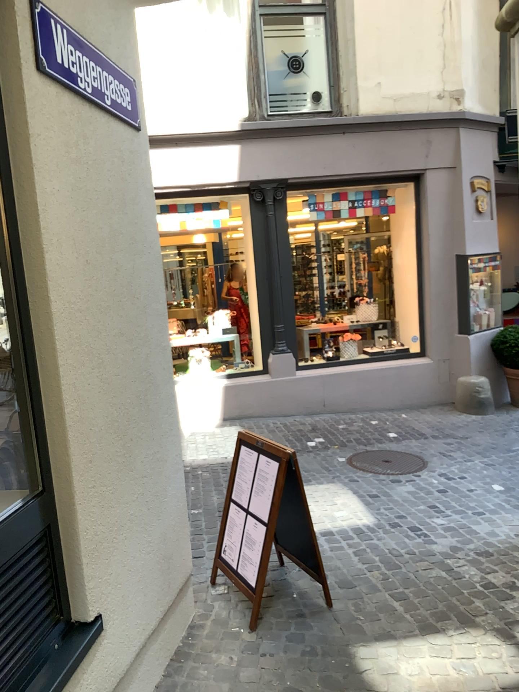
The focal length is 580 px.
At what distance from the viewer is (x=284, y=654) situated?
2525mm

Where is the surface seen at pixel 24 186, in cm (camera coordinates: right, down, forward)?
(-67, -45, 164)

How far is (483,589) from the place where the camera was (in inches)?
117

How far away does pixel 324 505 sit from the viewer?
13.9 ft

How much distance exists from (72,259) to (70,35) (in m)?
0.74

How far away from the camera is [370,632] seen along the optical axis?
2.66 m

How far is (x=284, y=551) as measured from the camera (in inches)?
114

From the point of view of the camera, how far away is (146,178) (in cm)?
252

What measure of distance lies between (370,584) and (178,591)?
1.04m

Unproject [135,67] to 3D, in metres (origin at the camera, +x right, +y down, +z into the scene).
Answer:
(-0.54, -1.18, 2.49)

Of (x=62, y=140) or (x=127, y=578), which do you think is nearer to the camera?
(x=62, y=140)

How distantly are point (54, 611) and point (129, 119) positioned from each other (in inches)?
72.4

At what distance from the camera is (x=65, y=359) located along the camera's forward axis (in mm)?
1765

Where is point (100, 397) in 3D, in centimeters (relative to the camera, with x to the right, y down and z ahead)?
(-55, 18, 198)

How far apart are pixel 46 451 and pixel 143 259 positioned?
0.98m

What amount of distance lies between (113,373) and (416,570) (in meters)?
2.13

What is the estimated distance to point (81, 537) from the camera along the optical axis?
1.79 metres

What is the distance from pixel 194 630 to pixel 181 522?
1.61 ft

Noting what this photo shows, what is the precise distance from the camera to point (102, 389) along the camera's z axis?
79.1 inches
